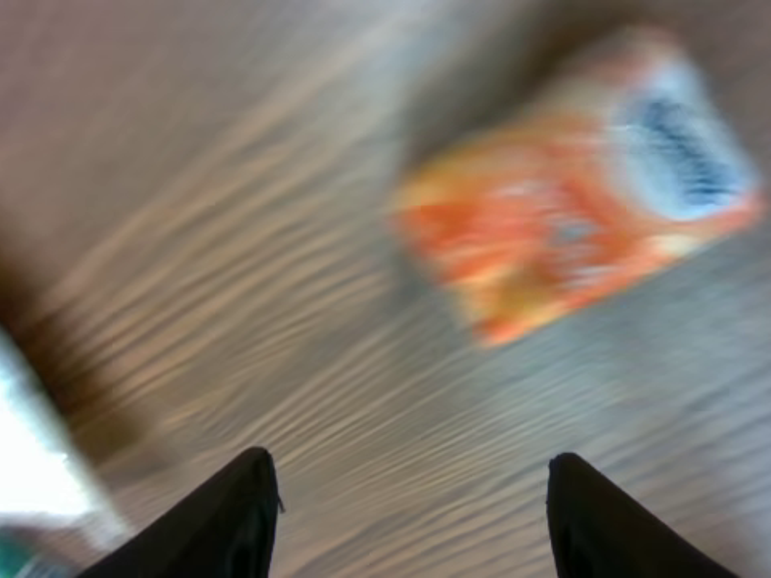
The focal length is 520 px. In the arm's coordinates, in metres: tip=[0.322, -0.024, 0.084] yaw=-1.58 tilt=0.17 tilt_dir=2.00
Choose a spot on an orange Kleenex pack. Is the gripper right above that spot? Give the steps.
Orange Kleenex pack: pixel (579, 198)
Where the gripper would land: (459, 267)
Offset right in the image ≈ 0.031 m
Offset up in the image ≈ 0.032 m
Image right, in the arm's axes = (cos(yaw), sin(yaw)) = (cos(-1.58), sin(-1.58)) = (-0.009, -1.000)
Image up, in the arm's axes = (-sin(yaw), cos(yaw)) = (1.000, -0.009)
Move = offset right × image right + offset up × image up = 0.031 × (-0.009, -1.000) + 0.032 × (1.000, -0.009) = (0.032, -0.031) m
Target = tip + move = (0.322, -0.024) + (0.032, -0.031) = (0.354, -0.055) m
Length of the move = √(0.032² + (-0.031)²) = 0.045 m
Lined up (within 0.02 m)? 0.045 ≥ 0.02, so no
